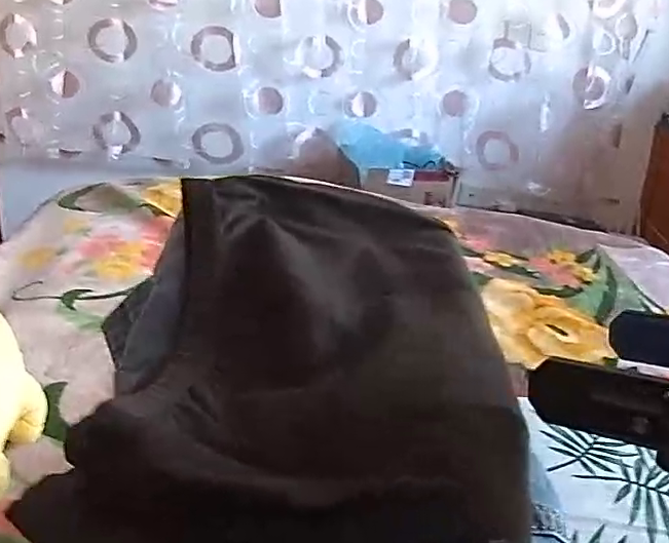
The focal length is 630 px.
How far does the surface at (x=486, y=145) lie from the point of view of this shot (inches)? 78.3 inches
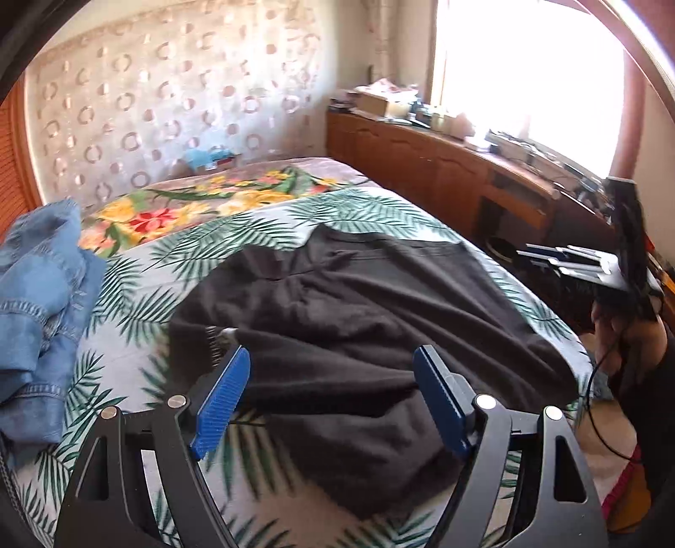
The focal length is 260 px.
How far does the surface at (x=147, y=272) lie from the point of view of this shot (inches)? 10.2 inches
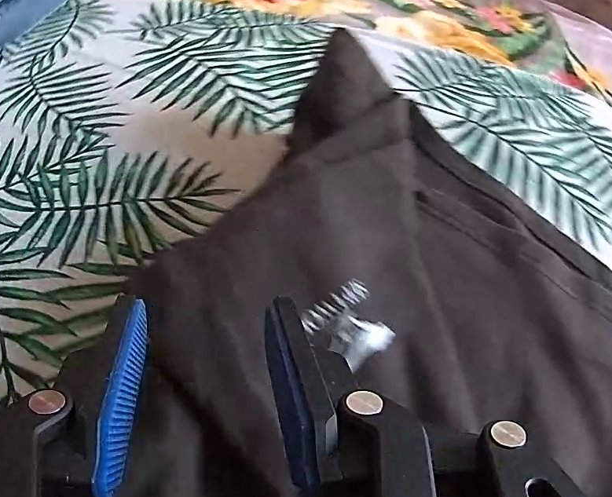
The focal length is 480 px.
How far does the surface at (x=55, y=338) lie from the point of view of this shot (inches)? 7.2 inches
